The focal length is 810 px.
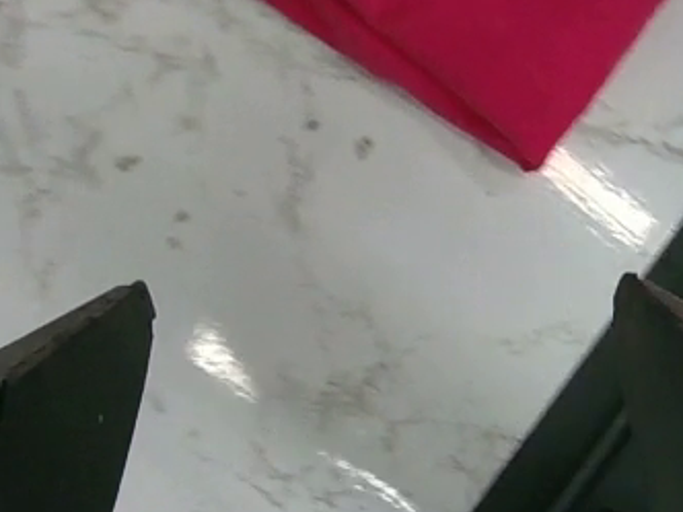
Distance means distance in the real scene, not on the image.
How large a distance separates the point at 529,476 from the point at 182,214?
19.6 cm

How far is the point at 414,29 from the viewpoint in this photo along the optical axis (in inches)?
13.31

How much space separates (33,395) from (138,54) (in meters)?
0.278

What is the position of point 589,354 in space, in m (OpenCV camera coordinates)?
(0.115, 0.045, 0.371)

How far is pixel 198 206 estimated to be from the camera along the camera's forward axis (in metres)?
0.359

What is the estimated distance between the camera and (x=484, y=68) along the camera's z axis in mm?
340

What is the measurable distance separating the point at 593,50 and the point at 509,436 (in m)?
0.177

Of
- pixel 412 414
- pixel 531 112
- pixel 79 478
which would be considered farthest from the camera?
pixel 412 414

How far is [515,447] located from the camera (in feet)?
1.212

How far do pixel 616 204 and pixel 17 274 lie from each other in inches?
10.61

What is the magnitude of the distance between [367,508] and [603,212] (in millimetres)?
172

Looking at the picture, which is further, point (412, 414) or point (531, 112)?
point (412, 414)

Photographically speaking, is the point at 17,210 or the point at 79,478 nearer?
the point at 79,478

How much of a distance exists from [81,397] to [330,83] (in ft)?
0.860

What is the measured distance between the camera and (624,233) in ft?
1.213

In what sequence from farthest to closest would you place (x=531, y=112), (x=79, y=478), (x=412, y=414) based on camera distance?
(x=412, y=414) > (x=531, y=112) > (x=79, y=478)

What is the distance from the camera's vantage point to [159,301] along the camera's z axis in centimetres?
36.0

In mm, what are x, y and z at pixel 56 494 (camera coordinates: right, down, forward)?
(-38, 32, 112)

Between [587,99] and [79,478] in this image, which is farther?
[587,99]

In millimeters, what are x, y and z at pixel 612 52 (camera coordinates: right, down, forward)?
(119, -90, 345)

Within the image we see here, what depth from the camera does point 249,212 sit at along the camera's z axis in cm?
36.0

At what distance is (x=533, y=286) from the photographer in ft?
1.207

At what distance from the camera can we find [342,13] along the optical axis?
0.343m
